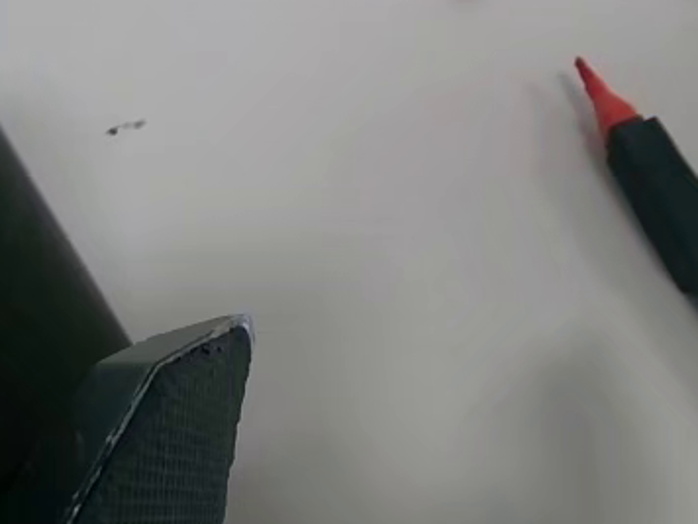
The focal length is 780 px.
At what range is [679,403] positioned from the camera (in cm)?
14.6

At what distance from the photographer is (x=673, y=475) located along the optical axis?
0.136 metres

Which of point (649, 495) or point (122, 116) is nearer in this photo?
point (649, 495)

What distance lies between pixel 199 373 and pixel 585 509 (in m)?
0.082

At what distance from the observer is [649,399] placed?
0.483 feet

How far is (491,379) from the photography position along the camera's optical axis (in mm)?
153

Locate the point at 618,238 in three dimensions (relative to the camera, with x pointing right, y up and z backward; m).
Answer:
(0.062, 0.005, -0.172)

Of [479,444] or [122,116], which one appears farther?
[122,116]

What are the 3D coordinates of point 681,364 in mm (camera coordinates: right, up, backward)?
(68, -21, -151)

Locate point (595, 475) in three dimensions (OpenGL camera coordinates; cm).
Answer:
(4.5, -4.0, -13.8)

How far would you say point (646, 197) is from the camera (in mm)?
165

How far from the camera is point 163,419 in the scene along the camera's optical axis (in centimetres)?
7.5

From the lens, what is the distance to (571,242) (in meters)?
0.173

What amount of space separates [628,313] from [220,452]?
101 mm

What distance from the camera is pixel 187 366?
8.3 cm

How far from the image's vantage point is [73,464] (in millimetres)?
65

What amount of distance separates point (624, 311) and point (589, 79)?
0.063m

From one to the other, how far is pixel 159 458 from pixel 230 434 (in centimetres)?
2.4
